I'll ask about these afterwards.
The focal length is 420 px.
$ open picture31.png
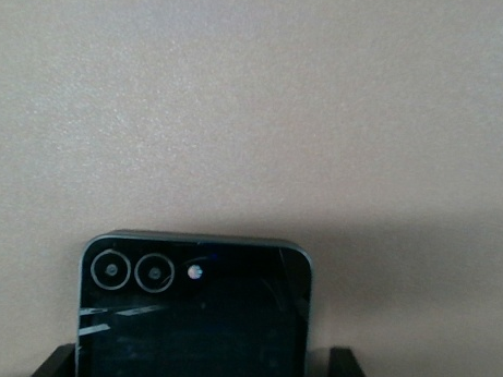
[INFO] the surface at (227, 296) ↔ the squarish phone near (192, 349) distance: 2 cm.
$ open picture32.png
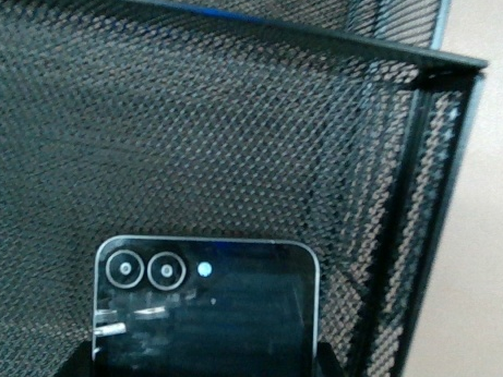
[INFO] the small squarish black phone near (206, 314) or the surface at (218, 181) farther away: The surface at (218, 181).
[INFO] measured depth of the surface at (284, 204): 27 cm.
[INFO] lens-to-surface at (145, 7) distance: 11 cm.
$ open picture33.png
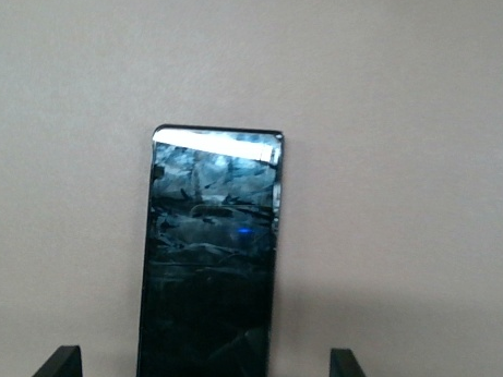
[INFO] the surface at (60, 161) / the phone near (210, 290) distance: 11 cm.
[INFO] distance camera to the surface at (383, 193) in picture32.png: 15 cm.
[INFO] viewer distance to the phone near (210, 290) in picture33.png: 22 cm.
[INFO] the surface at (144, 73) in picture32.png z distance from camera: 25 cm.
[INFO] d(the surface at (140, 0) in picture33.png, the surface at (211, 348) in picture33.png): 20 cm.
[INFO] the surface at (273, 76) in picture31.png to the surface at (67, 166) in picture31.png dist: 8 cm.
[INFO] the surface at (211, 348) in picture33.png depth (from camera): 22 cm.
